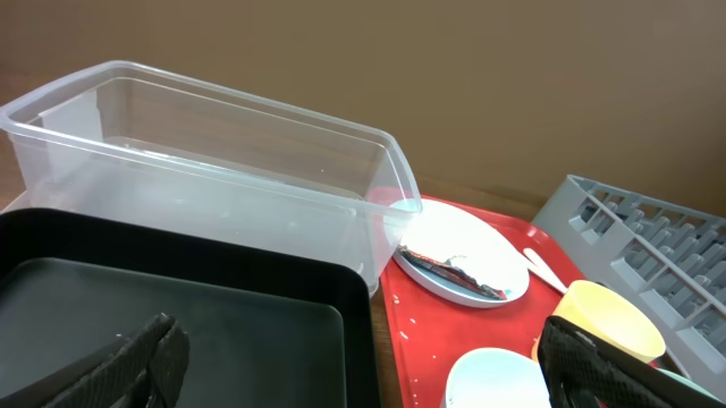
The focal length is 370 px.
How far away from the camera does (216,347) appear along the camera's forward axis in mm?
264

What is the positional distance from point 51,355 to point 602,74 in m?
0.752

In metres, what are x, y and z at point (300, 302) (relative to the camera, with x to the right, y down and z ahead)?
(-0.055, 0.084, 0.321)

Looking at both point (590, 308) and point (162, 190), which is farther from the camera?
point (590, 308)

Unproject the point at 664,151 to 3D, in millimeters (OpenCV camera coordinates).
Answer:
(558, -100, 675)

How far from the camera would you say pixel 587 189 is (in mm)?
581

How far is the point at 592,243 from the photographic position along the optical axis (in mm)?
498

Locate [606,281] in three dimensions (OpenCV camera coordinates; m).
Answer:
(0.311, 0.098, 0.467)

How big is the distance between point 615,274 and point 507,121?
29.1cm

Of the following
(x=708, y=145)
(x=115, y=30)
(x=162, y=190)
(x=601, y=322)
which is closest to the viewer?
(x=162, y=190)

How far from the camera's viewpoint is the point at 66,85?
1.032 ft

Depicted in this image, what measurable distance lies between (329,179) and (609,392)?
0.426 metres

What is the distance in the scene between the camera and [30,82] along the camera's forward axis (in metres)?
0.497

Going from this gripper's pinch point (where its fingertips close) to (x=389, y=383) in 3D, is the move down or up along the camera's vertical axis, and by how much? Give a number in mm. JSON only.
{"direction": "down", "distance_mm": 103}

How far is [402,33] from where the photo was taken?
53.7cm

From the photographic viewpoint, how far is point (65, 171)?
0.264m

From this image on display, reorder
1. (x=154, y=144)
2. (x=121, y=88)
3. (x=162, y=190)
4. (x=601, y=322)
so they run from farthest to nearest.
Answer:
(x=154, y=144)
(x=121, y=88)
(x=601, y=322)
(x=162, y=190)

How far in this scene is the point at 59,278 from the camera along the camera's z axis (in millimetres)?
271

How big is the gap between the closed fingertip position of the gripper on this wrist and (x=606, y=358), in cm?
5.4

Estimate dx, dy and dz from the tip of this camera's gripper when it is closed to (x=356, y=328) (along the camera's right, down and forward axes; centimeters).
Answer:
(-0.4, 6.4, 19.9)

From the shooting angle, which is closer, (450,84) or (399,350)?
(399,350)

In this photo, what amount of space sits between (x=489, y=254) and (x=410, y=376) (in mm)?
236

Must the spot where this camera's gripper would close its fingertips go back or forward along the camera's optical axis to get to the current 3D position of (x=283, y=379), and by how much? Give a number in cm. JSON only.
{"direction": "forward", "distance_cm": 16.3}

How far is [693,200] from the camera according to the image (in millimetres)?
739

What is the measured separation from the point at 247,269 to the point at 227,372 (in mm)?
83

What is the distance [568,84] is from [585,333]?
0.631 meters

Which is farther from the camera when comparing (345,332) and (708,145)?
(708,145)
